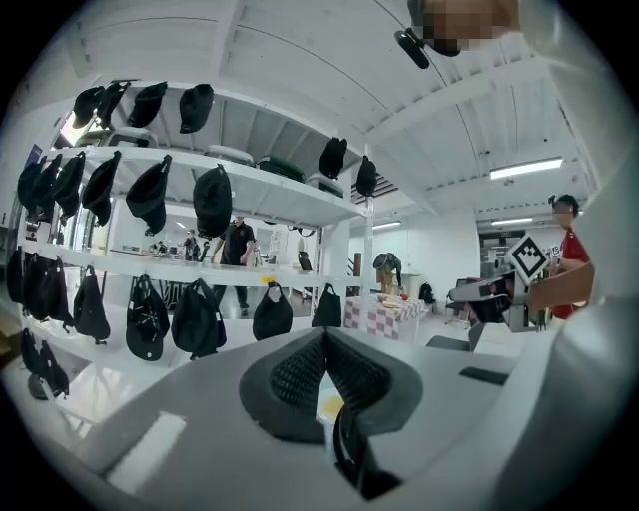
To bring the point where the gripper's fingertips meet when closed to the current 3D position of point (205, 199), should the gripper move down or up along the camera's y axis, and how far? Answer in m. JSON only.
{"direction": "up", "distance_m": 0.225}

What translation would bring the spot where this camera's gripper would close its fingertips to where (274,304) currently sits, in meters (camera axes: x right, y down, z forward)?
(-0.190, 0.147, 0.428)

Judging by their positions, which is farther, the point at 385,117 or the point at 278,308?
the point at 385,117

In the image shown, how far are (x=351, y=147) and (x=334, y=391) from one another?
1.272 metres

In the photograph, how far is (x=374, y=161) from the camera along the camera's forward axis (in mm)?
1970

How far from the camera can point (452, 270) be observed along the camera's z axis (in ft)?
10.390

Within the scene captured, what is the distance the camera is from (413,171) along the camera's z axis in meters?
2.387

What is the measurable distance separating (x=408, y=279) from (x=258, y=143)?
4.420 metres

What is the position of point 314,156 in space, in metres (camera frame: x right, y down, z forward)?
(-0.060, -0.709, 1.001)

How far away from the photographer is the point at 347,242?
1378 mm

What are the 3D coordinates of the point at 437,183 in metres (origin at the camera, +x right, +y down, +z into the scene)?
(2.426, -1.451, 2.540)

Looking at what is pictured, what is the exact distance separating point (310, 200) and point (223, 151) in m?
0.563

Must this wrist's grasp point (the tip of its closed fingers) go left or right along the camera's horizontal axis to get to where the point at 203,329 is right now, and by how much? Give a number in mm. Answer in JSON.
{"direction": "left", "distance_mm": 379}

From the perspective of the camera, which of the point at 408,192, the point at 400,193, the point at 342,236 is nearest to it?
the point at 342,236

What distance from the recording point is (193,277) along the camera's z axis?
0.411 metres

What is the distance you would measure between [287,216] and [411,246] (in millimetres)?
4210

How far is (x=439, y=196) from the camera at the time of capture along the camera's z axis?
274.1 centimetres

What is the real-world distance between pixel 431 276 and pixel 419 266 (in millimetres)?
445

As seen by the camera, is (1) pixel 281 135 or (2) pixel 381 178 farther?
(2) pixel 381 178

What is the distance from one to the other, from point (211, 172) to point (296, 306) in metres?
3.071

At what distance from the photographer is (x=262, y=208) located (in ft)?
3.209

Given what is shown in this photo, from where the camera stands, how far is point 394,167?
2.240 meters

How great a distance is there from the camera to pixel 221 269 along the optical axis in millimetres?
488

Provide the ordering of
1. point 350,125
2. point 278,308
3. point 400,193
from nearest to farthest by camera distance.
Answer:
point 278,308
point 350,125
point 400,193

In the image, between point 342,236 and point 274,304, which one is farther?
point 342,236

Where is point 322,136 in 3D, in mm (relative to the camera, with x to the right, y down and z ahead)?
(5, -708, 785)

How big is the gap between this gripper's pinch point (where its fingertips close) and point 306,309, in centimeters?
307.6
